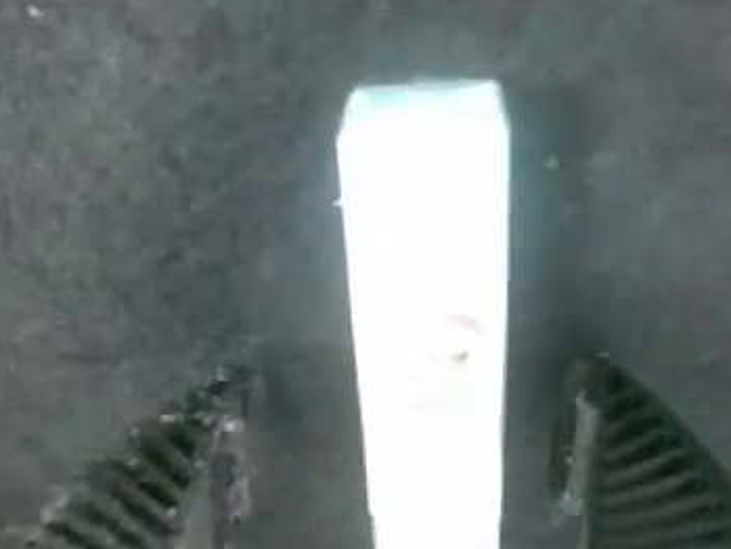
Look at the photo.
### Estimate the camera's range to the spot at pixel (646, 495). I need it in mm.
100 mm or so.

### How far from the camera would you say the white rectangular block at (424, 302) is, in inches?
4 in.

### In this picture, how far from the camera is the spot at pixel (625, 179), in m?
About 0.11 m.

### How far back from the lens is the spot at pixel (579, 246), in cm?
Roughly 11 cm.

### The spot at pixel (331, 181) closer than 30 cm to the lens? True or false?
True.

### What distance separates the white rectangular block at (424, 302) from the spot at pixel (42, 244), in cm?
It comes to 5 cm.

